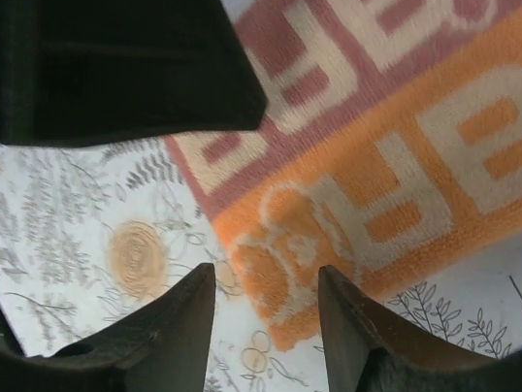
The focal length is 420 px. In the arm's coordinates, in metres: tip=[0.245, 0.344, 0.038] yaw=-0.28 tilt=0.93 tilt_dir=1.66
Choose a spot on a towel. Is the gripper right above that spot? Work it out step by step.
Towel: at (473, 99)
Where the gripper would land: (285, 265)
Offset right in the picture: about 0.066 m
Offset up in the picture: about 0.057 m
Picture right, in the arm's axes = (cos(yaw), sin(yaw)) = (cos(-0.28), sin(-0.28)) = (0.961, -0.276)
Picture up, in the arm's axes = (-sin(yaw), cos(yaw)) = (0.276, 0.961)
Move = offset right * picture right + offset up * picture up = 0.066 * (0.961, -0.276) + 0.057 * (0.276, 0.961) = (0.079, 0.037) m
New position = tip + move = (0.245, 0.344) + (0.079, 0.037) = (0.324, 0.381) m
Length of the move = sqrt(0.079^2 + 0.037^2) = 0.087 m
Lined up (within 0.02 m)? 0.087 >= 0.02, so no
